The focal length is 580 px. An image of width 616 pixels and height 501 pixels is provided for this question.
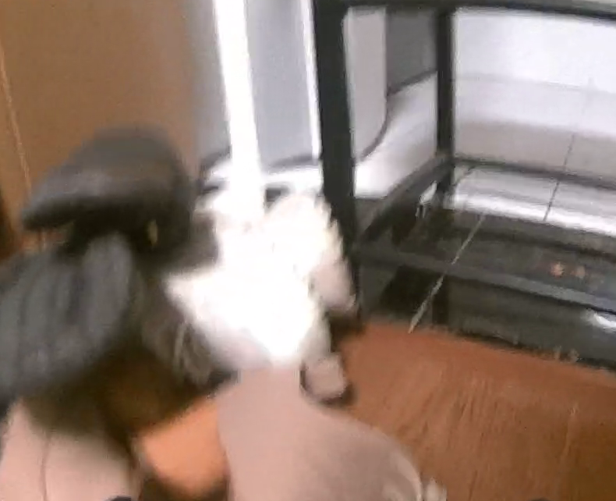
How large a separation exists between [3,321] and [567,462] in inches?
12.72

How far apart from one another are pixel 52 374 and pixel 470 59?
65.87 inches

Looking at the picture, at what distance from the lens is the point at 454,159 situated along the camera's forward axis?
2.226 feet

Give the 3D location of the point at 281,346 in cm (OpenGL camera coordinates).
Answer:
(-1.5, -5.7, -33.8)

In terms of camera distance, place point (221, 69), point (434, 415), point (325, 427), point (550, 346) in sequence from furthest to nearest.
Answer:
point (221, 69)
point (550, 346)
point (434, 415)
point (325, 427)

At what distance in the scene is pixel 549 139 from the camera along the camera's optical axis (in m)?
0.99

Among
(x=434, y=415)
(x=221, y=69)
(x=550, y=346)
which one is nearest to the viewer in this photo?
(x=434, y=415)

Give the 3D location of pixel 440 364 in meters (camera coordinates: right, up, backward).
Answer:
(0.096, -0.081, -0.406)

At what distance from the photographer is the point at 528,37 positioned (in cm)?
152.8

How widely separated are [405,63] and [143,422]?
1.42 metres

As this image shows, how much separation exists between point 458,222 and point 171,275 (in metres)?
0.37

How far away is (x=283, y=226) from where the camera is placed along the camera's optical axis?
394 millimetres

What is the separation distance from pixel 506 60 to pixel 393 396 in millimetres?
1482

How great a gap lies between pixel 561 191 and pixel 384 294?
37.0cm

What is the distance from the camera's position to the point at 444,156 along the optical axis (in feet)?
2.22

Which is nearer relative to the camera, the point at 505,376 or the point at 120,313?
the point at 120,313

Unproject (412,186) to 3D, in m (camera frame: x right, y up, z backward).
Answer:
(0.108, 0.068, -0.600)

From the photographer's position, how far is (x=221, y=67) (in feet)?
2.62

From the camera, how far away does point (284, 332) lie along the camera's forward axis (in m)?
0.34

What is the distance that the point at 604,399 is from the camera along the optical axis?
13.98 inches

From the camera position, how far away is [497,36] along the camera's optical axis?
61.89 inches

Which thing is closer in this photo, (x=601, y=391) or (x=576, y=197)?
(x=601, y=391)

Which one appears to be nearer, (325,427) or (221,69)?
(325,427)
